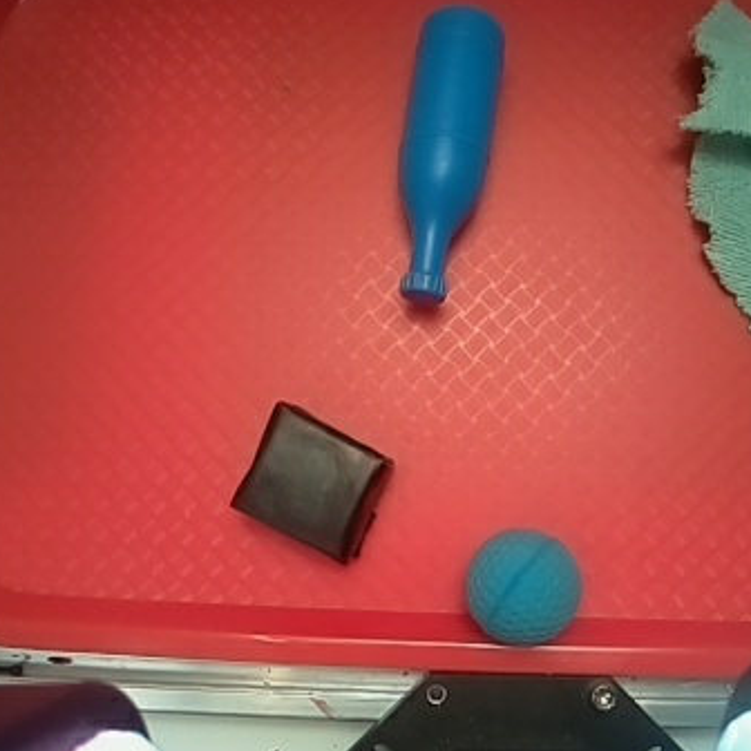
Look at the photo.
The blue pin-shaped toy has a width of 32 millimeters.
The blue ball at pixel (524,588) lies at a distance from the black block at pixel (311,481) of about 83 millimeters.
